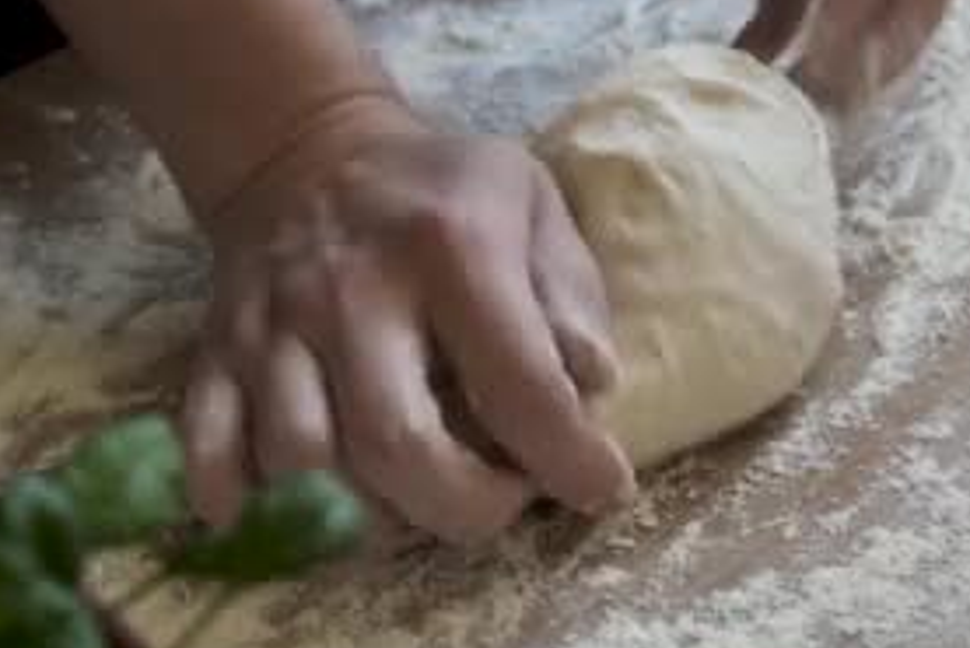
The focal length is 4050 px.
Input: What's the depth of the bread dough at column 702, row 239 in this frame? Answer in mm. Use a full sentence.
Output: The distance between the lens and the bread dough at column 702, row 239 is 1018 millimeters.
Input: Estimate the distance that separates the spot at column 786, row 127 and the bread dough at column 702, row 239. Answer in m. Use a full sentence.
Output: The distance of the spot at column 786, row 127 from the bread dough at column 702, row 239 is about 0.054 meters.
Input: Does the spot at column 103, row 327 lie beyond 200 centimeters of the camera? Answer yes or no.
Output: No.
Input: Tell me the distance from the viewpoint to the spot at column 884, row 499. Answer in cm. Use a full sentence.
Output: The spot at column 884, row 499 is at a depth of 99.7 centimeters.
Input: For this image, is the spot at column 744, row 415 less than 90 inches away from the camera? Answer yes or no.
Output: Yes.
